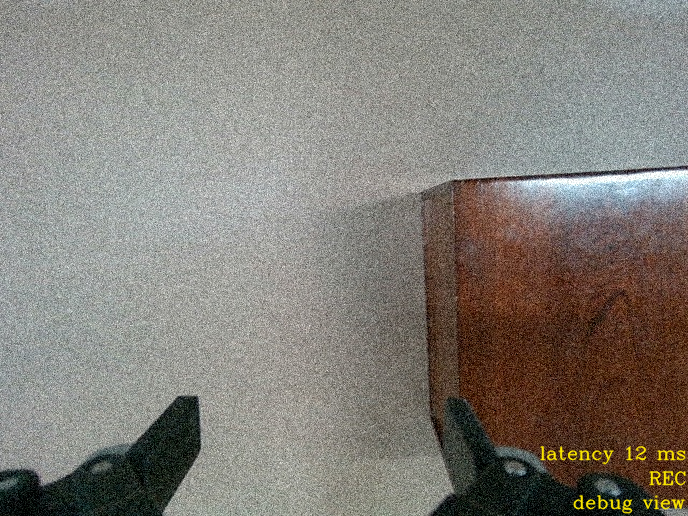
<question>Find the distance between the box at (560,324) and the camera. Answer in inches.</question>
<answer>15.9</answer>
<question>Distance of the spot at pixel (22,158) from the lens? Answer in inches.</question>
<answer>24.4</answer>
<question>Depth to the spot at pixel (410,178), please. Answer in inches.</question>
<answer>23.7</answer>
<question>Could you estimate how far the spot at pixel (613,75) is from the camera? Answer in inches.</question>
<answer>22.6</answer>
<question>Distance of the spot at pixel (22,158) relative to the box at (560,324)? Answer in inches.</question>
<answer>29.9</answer>
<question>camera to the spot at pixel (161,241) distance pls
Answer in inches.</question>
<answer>24.6</answer>
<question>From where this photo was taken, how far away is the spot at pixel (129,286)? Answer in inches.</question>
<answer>25.0</answer>
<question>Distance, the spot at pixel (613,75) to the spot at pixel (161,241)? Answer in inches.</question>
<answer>27.2</answer>
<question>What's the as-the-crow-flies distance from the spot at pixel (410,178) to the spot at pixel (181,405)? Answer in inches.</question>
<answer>20.1</answer>
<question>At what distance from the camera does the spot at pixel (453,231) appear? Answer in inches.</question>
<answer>15.8</answer>
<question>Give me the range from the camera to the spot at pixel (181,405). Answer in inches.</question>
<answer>5.6</answer>
